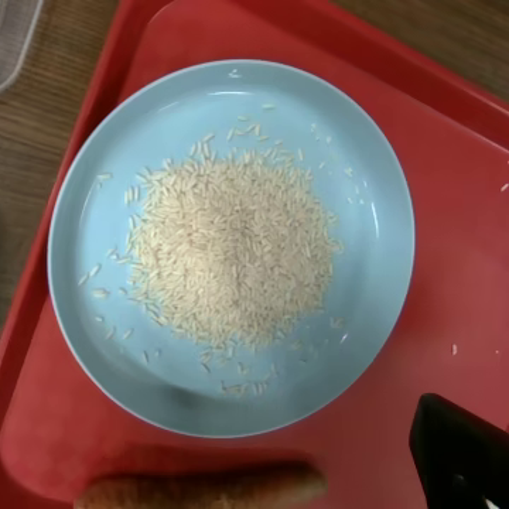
Q: What is the remaining forward travel for the fingers to reach the red tray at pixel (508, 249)?
A) 62.0 cm B) 9.8 cm C) 18.2 cm D) 33.6 cm
A: C
Q: Q: in the gripper's frame, how should the end effector translate to align with the carrot?
A) left: 4.9 cm / down: 15.7 cm B) left: 4.9 cm / up: 15.7 cm C) right: 4.9 cm / down: 15.7 cm D) right: 4.9 cm / up: 15.7 cm
A: C
Q: lateral offset of the red tray from the gripper fingers?
A) left: 19.4 cm B) right: 19.4 cm
A: B
Q: Would the gripper still be short of the carrot after advancing 20 cm in the direction it points?
A) Yes B) No
A: B
